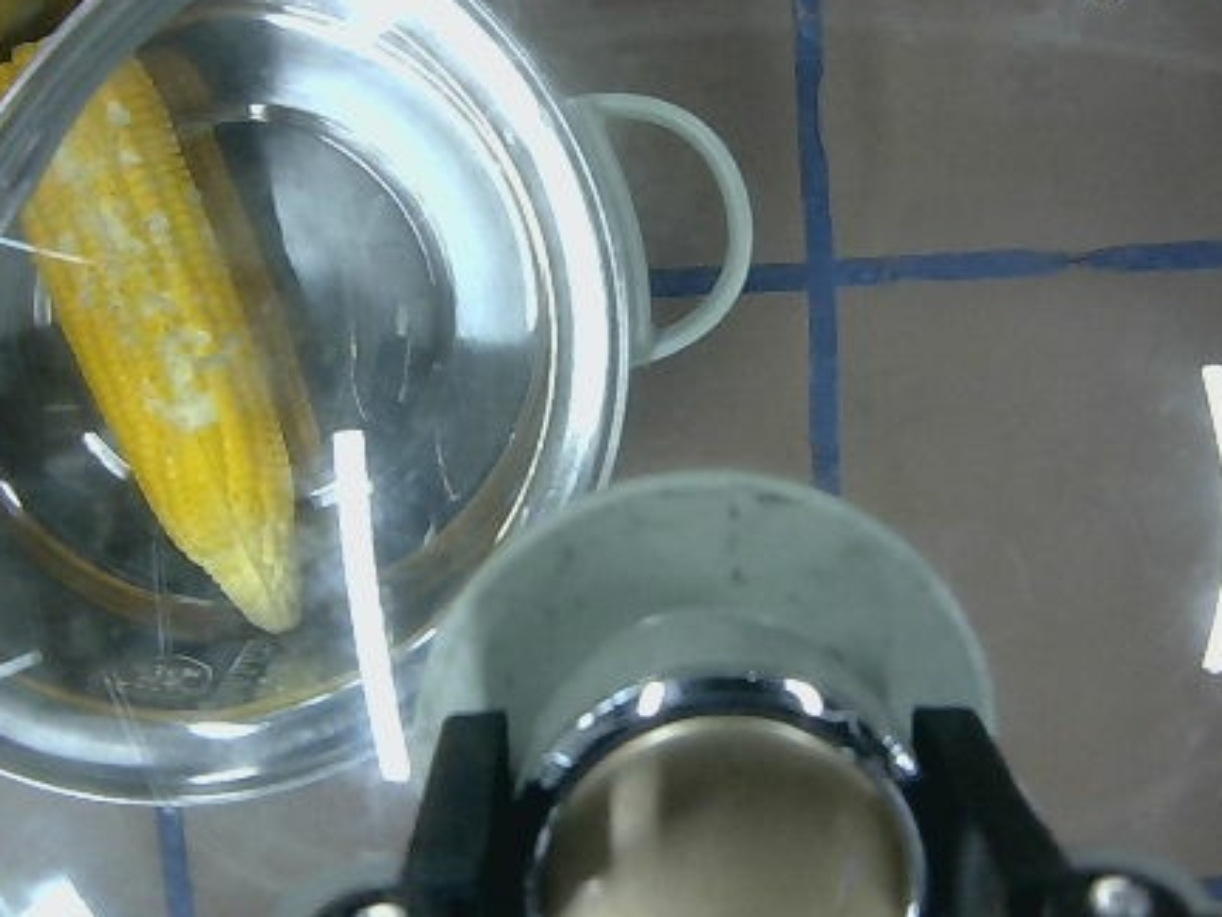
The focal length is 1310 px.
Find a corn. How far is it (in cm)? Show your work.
Pixel: (131, 258)
Edges: (92, 388), (251, 329)
Apparent span = √((251 - 92)² + (388 - 329)²) = 170 px
Real span ≈ 4.7 cm
Distance = focal length · real span / apparent span = 1310 · 4.7 / 170 = 36.2 cm
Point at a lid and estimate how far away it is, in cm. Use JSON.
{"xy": [1124, 307], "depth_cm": 46.8}
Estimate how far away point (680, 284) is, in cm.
46.3
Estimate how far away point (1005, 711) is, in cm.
48.0
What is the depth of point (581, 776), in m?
0.132
